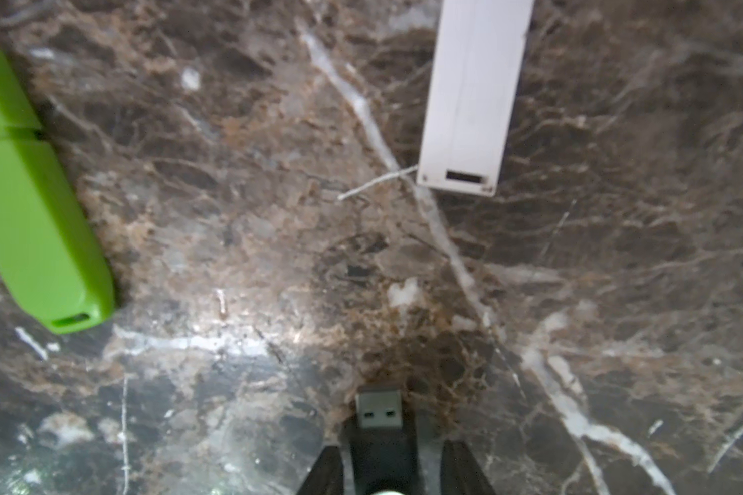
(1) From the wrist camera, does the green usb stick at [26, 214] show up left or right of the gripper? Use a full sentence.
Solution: The lateral correction needed for the green usb stick at [26, 214] is to the left.
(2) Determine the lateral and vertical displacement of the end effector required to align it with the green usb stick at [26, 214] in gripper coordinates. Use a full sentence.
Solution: It's 83 mm to the left and 65 mm up in the gripper's frame.
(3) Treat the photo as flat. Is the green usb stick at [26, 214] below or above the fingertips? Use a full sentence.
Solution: The green usb stick at [26, 214] appears above the fingertips in the photo.
